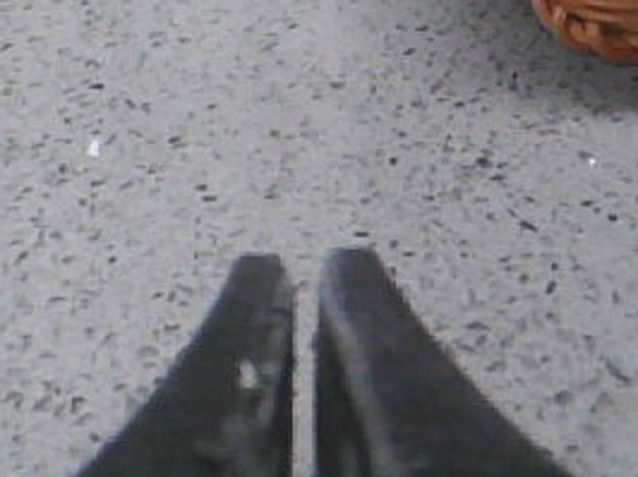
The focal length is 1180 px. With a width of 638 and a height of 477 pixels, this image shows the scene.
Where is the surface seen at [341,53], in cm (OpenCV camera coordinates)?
(0.5, -3.6, 23.0)

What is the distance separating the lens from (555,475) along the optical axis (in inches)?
2.98

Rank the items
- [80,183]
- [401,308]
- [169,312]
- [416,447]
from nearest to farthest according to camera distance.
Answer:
[416,447] < [401,308] < [169,312] < [80,183]

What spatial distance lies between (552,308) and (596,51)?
6.4 centimetres

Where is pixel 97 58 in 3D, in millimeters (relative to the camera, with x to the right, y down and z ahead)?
(-44, -35, 230)

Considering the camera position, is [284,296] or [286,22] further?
[286,22]

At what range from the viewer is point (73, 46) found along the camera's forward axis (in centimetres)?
23.3

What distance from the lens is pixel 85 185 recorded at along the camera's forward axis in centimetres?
20.2

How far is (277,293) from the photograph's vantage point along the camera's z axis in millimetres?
102

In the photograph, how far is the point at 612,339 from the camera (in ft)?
0.580

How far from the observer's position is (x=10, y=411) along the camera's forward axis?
0.169 metres

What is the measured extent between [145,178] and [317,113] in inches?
1.35

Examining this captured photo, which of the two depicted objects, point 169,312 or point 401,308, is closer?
point 401,308

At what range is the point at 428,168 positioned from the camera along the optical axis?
20.4 centimetres

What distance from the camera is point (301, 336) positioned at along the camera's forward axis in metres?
0.099

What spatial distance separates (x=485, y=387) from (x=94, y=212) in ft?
0.231

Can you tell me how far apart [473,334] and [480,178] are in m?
0.035

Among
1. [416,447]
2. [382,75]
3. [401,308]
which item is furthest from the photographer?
[382,75]

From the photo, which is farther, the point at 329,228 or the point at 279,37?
the point at 279,37

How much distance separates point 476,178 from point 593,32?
0.136ft

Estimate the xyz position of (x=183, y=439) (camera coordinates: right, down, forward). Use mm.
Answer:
(-9, 13, 79)

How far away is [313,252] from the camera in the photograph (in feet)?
0.623

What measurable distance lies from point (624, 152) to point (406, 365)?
12.8 centimetres
